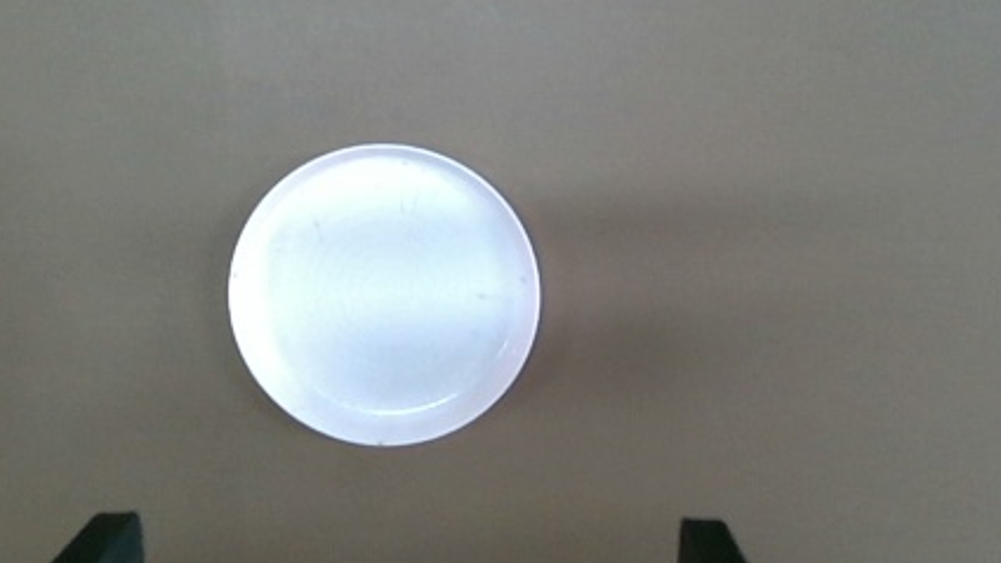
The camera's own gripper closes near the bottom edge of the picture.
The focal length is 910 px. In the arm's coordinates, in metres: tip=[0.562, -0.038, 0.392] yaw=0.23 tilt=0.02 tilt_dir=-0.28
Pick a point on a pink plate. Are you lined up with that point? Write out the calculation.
Pink plate: at (385, 295)
Where the gripper would land: (443, 225)
Gap right in the image ≈ -0.037 m
Gap up in the image ≈ -0.043 m
Image right, in the arm's axes = (cos(yaw), sin(yaw)) = (cos(0.23), sin(0.23)) = (0.974, 0.228)
Image up, in the arm's axes = (-sin(yaw), cos(yaw)) = (-0.228, 0.974)
Move = gap right × image right + gap up × image up = -0.037 × (0.974, 0.228) + (-0.043) × (-0.228, 0.974) = (-0.026, -0.050) m
Goal = tip + move = (0.562, -0.038) + (-0.026, -0.050) = (0.536, -0.088) m
Distance to move = √((-0.026)² + (-0.050)²) = 0.056 m
Lined up (within 0.02 m)? 0.056 ≥ 0.02, so no
